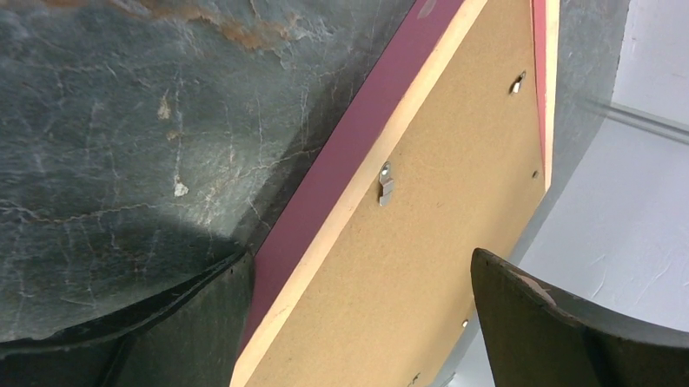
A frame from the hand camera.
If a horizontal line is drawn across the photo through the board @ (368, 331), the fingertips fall above it.
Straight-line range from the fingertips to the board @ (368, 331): 142 mm.
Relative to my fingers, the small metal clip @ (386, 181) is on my right.
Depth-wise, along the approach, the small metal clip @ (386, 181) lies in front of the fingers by 46 mm.
